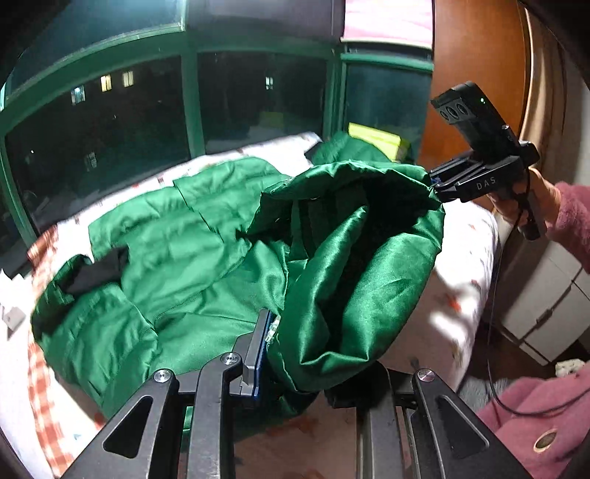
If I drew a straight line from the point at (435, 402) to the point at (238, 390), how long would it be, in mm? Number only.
65
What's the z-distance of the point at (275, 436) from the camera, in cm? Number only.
15.6
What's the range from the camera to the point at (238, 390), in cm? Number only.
6.5
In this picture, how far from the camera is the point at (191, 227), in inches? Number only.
13.0
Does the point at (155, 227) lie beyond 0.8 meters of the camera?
no
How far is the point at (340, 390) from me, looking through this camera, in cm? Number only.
7.1
